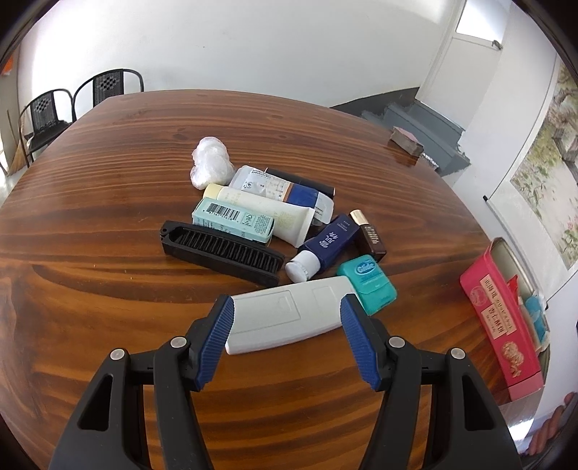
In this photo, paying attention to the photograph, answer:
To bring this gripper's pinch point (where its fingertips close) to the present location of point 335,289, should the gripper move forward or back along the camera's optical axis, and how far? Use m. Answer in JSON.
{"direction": "forward", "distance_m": 0.029}

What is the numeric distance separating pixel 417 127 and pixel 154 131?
5.696 feet

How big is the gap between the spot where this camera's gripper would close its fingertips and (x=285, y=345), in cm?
3.7

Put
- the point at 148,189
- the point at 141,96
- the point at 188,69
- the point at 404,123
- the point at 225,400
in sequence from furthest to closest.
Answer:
the point at 404,123
the point at 188,69
the point at 141,96
the point at 148,189
the point at 225,400

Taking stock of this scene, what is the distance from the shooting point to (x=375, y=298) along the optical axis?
6.44 inches

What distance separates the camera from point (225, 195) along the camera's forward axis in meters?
0.18

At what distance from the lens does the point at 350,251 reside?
212 mm

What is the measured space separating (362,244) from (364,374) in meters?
0.15

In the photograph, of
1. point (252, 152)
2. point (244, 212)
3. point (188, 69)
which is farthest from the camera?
point (188, 69)

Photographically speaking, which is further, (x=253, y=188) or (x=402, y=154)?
(x=402, y=154)

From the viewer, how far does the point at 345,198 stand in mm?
274

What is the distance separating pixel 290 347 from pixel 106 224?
0.637 ft

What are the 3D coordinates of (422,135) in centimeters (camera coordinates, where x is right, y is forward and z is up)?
(101.0, 126.4, 78.1)

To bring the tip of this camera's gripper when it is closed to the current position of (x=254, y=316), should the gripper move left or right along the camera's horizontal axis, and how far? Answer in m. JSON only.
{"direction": "left", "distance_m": 0.019}

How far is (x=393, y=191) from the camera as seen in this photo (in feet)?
1.09

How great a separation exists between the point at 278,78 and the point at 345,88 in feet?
1.84

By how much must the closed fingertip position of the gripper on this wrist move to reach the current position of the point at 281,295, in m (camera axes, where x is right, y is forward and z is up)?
(-0.002, 0.015, -0.002)

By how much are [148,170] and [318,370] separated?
269mm

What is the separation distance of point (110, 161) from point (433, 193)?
58.8cm

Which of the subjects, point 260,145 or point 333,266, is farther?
point 260,145

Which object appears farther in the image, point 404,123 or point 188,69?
point 404,123

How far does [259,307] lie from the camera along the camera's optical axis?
13.7 cm

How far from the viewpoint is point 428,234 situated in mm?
282

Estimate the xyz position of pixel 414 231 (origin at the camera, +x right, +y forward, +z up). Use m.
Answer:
(0.181, 0.274, 0.014)

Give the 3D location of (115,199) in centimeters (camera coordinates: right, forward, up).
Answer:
(-17.8, 17.9, 4.4)

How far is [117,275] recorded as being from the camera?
13.5 centimetres

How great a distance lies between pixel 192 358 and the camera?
0.07 meters
